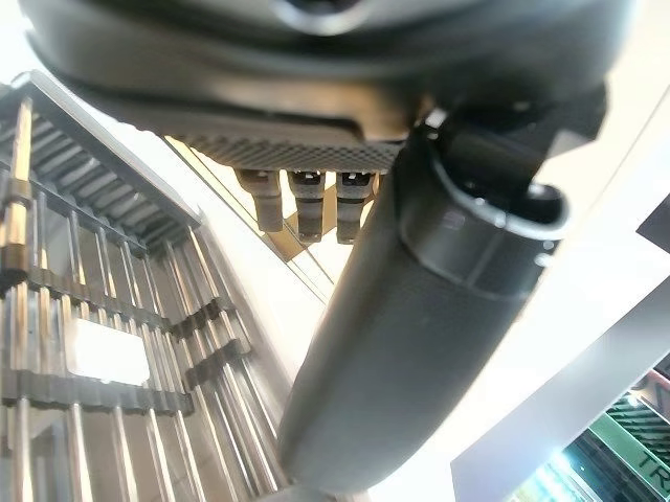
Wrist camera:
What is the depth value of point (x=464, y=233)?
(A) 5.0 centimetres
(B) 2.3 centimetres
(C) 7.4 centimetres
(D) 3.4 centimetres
(A)
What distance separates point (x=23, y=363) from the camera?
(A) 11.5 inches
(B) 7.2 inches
(B)
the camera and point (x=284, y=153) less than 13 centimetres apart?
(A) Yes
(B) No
(A)
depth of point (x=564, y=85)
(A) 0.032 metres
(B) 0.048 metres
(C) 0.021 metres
(B)
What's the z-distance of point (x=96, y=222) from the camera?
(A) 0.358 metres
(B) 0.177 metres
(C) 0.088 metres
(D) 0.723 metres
(A)
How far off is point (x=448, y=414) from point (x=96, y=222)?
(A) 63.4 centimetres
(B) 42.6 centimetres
(B)
